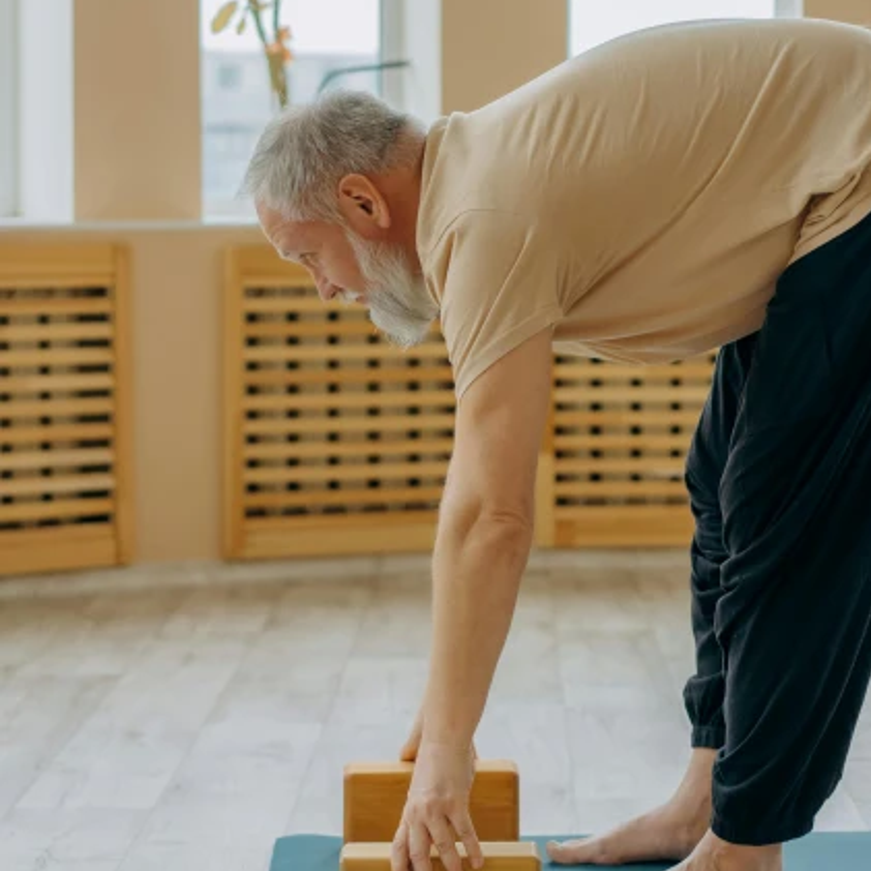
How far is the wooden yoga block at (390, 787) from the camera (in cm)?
216.0
